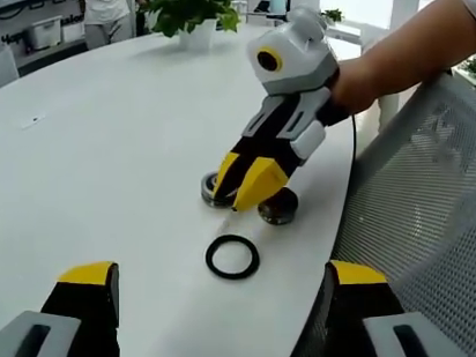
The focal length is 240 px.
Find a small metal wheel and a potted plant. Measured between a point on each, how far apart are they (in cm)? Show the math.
Small metal wheel: at (279, 208), depth ≈ 23.7 cm
Potted plant: at (188, 6), depth ≈ 74.1 cm
Gap across the image ≈ 60.3 cm
Depth gap = 74.1 − 23.7 = 50.4 cm
Total distance = √(gap across the image² + depth gap²) = √(60.3² + 50.4²) = 78.6 cm
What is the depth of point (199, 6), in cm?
74.3
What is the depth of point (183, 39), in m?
0.86
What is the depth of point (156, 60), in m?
0.76
